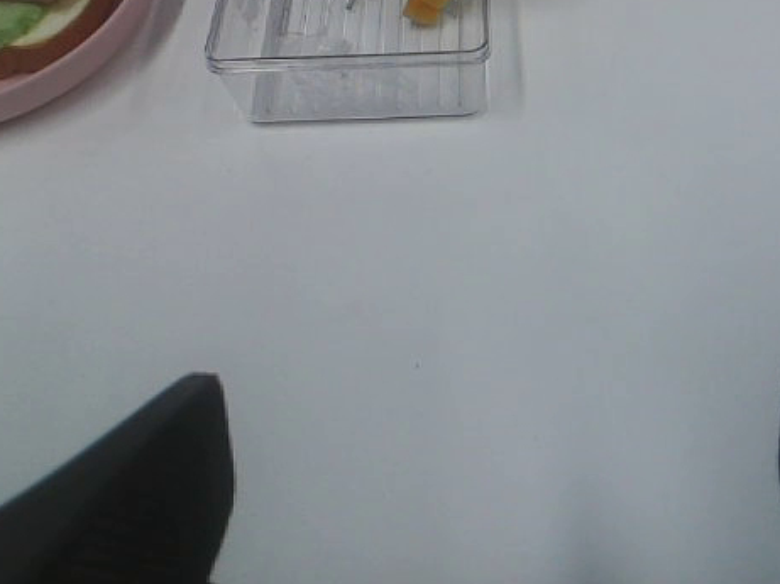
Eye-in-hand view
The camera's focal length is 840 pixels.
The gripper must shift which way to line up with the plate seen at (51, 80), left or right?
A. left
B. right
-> A
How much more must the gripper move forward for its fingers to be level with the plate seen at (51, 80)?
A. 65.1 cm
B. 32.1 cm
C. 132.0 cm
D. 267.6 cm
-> B
